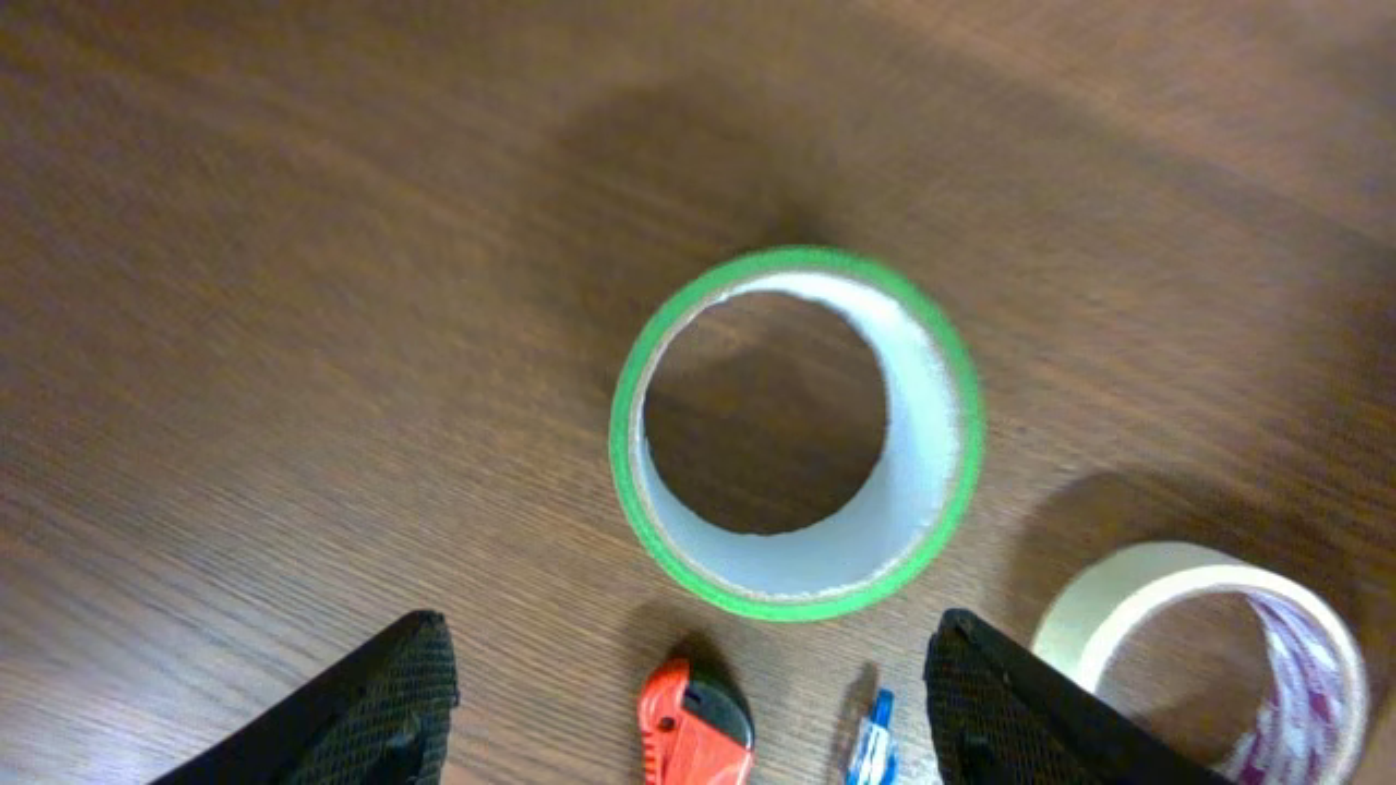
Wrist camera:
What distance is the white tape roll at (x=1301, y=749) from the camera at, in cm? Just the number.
22
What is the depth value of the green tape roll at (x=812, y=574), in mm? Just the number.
181
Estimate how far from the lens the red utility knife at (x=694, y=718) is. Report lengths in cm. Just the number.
21
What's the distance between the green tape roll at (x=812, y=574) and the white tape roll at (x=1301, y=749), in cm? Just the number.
17
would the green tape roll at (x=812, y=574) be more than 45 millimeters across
yep
